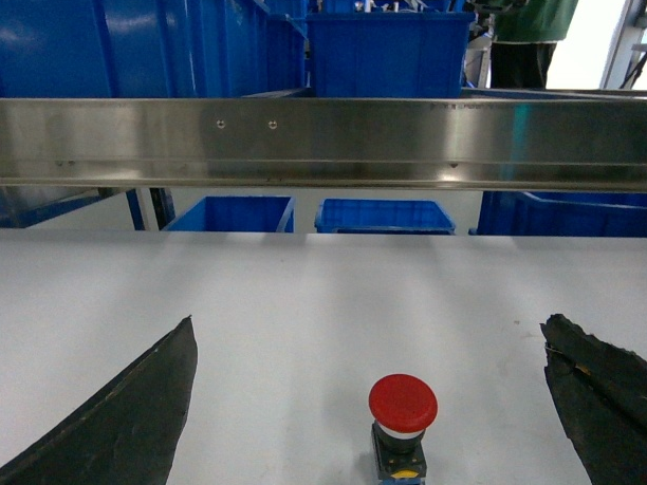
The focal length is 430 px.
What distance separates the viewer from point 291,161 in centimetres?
47.9

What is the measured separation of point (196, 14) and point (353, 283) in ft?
1.098

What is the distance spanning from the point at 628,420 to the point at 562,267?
0.480 m

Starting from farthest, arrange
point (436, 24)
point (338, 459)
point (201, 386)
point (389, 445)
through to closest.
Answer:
point (436, 24) > point (201, 386) > point (338, 459) > point (389, 445)

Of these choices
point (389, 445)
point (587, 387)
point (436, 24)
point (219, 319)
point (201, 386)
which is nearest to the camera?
point (587, 387)

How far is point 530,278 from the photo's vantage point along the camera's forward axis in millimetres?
476

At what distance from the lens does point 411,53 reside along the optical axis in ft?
2.953

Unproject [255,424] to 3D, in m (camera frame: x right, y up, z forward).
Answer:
(-0.050, -0.133, 0.309)

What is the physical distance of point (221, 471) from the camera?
0.276m

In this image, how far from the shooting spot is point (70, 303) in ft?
1.459

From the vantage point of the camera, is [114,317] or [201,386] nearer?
[201,386]

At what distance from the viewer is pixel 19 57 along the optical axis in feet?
1.529

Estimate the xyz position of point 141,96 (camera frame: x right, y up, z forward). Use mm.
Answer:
(-202, 162, 477)

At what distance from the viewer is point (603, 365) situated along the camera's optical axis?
0.080 m

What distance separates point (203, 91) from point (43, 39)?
16.7cm

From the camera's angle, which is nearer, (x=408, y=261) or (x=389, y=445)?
(x=389, y=445)

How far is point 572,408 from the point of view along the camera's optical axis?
0.090 meters

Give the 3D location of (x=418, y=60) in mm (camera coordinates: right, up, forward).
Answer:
(200, 385, 905)

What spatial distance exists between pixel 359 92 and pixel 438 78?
0.556 ft

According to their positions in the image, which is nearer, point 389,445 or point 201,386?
point 389,445

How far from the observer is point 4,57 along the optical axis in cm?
46.7

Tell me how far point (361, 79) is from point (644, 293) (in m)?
0.681

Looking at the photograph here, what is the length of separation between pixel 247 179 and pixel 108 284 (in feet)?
0.634
